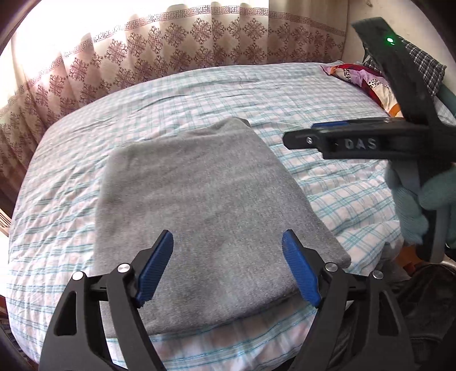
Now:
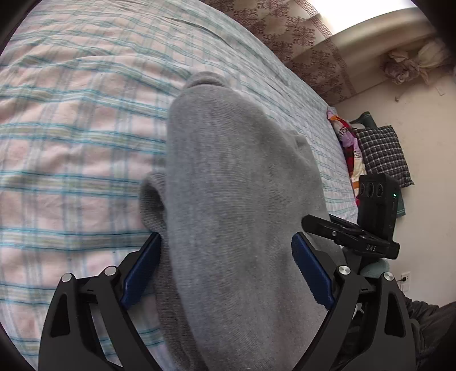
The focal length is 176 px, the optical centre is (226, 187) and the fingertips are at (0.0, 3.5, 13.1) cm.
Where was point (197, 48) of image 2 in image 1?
[155, 118]
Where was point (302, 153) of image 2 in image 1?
[220, 133]
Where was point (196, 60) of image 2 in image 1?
[154, 127]
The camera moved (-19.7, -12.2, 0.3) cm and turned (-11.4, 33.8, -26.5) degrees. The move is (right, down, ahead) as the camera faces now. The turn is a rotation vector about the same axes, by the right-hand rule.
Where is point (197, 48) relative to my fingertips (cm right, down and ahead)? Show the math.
In image 1: (155, 118)
Lens distortion: noticeable, but triangulation still works here
Without the rotation = (155, 118) rotated by (11.4, -33.8, 26.5) degrees = (39, -63)
Shift in x = 39 - 197 = -158 px
Pixels from centre = 39 - 226 = -187 px
Depth = (focal length · move right - pixels from centre · move ahead) / shift = (176 · (-19.7) - (-187) · 0.3) / (-158) = (-3467.2 - (-56.1)) / (-158) = -3411.1 / (-158) = 21.6 cm
Right of the camera ≈ -4.6 cm
Down from the camera ≈ -22.5 cm
From the fingertips = (right, down, depth) - fingertips = (-4.6, -22.5, 21.6) - (0.0, 3.5, 13.1) = (-4.6, -26.0, 8.5) cm
Between the fingers? no
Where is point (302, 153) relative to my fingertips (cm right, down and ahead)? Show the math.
In image 1: (220, 133)
Lens distortion: small
Without the rotation = (220, 133) rotated by (11.4, -33.8, 26.5) degrees = (143, 54)
Shift in x = 143 - 302 = -159 px
Pixels from centre = 143 - 226 = -83 px
Depth = (focal length · move right - pixels from centre · move ahead) / shift = (176 · (-19.7) - (-83) · 0.3) / (-159) = (-3467.2 - (-24.9)) / (-159) = -3442.3 / (-159) = 21.6 cm
Right of the camera ≈ 10.3 cm
Down from the camera ≈ -4.7 cm
From the fingertips = (right, down, depth) - fingertips = (10.3, -4.7, 21.6) - (0.0, 3.5, 13.1) = (10.3, -8.2, 8.5) cm
Between the fingers? no
